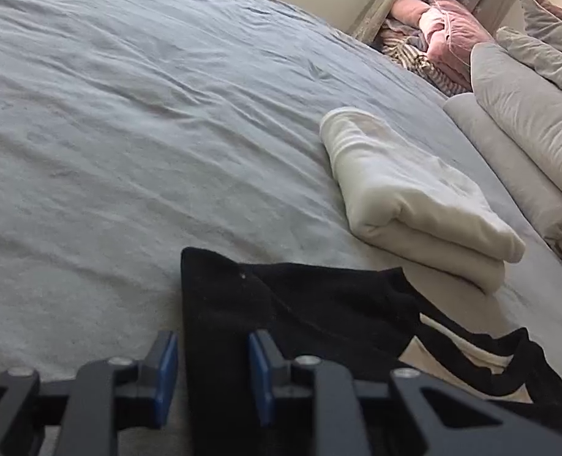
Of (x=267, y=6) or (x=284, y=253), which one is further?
(x=267, y=6)

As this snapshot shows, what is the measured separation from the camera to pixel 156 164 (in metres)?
0.267

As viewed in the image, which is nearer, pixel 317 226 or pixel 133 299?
pixel 133 299

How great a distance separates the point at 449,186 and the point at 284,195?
210 millimetres

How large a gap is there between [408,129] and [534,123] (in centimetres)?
31.2

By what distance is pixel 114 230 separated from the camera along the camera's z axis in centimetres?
20.9

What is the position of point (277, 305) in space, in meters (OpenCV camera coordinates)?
(-0.001, 0.035, 0.207)

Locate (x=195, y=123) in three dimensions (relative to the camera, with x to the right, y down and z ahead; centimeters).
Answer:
(-6.3, -7.9, 33.4)

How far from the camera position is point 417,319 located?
0.870ft

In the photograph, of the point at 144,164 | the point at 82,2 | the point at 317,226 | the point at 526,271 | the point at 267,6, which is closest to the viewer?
the point at 144,164

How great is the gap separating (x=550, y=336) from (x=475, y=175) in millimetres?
389

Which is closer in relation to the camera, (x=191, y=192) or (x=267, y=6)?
(x=191, y=192)

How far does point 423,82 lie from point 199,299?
4.371 feet

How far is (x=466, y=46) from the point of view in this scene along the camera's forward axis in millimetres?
1580

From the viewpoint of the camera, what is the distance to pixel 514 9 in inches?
81.52

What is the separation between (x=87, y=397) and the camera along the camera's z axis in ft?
0.257

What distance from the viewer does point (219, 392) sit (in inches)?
6.15

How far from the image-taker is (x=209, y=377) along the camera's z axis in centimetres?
15.9

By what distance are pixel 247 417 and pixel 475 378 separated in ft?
0.575

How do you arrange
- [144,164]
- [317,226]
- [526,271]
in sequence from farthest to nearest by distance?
[526,271], [317,226], [144,164]

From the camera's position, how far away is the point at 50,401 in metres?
0.084

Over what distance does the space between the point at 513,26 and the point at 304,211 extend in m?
2.413

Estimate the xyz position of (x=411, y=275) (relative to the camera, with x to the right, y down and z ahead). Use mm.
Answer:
(100, 36, 340)
